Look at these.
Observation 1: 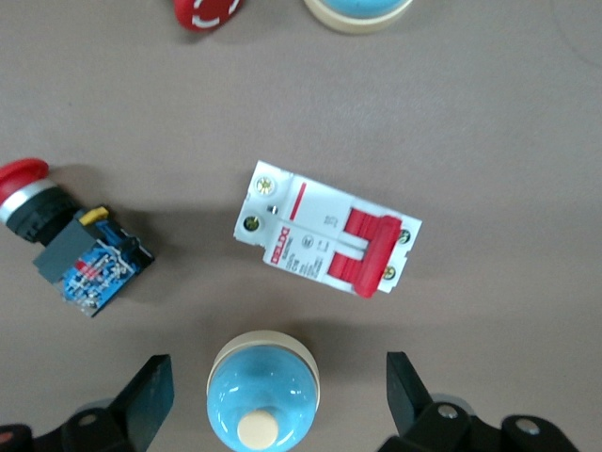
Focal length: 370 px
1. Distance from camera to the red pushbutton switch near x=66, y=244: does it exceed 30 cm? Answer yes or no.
no
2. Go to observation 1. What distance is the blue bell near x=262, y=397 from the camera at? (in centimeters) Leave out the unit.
17.8
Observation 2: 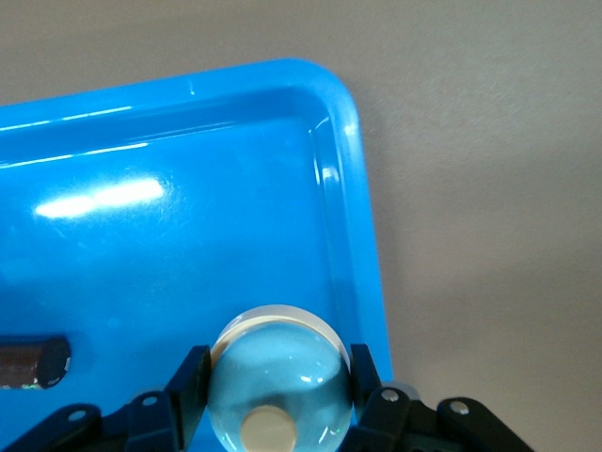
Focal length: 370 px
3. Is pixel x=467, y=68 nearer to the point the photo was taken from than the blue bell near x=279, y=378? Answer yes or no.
no
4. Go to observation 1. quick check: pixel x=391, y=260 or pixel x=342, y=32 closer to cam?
pixel x=391, y=260
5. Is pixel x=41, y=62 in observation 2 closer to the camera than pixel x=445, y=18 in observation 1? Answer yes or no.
no
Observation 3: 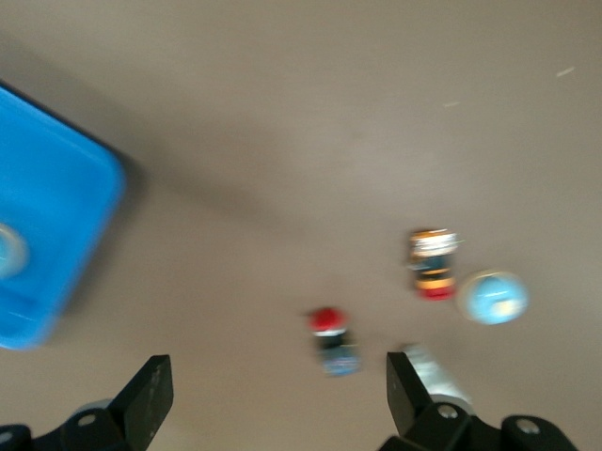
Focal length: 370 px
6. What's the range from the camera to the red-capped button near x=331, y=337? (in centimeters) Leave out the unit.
43.9
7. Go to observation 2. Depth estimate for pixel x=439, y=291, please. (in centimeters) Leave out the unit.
22.3
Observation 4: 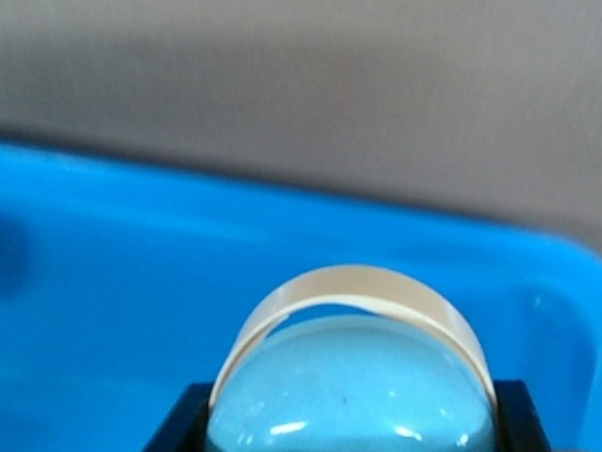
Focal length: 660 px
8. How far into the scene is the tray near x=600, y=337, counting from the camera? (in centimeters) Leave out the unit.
17.4
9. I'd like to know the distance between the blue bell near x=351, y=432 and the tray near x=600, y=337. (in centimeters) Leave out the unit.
9.6
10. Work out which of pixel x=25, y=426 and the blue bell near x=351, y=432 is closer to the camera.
blue bell near x=351, y=432
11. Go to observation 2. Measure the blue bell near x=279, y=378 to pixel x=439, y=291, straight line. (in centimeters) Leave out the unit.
13.2
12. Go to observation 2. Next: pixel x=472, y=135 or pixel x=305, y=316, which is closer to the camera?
pixel x=305, y=316
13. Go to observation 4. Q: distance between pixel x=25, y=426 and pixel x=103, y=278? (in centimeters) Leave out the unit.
6.4
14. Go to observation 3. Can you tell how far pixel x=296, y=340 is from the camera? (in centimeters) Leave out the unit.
45.9
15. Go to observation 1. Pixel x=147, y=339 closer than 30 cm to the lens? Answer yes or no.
yes
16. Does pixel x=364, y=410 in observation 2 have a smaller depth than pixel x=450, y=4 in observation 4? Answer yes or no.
yes
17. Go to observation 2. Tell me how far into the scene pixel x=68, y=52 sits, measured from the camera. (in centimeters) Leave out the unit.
21.7
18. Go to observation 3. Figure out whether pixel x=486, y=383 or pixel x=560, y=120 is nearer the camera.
pixel x=560, y=120
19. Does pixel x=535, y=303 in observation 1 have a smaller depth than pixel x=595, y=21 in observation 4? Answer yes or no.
no
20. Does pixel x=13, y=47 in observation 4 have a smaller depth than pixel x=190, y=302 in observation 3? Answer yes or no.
yes
